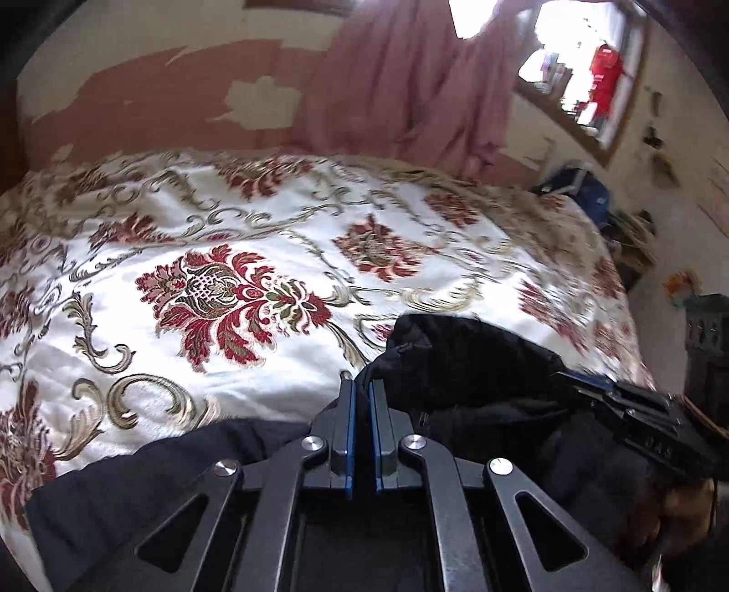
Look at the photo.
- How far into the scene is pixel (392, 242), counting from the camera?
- About 47.2 centimetres from the camera.
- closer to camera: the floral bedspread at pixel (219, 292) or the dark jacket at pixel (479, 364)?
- the dark jacket
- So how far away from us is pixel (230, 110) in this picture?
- Its depth is about 59.4 centimetres.
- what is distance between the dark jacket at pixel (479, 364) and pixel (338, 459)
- Just about 12.8 centimetres.
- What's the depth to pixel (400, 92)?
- I'd estimate 61.0 centimetres.
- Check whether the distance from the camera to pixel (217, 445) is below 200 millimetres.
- yes
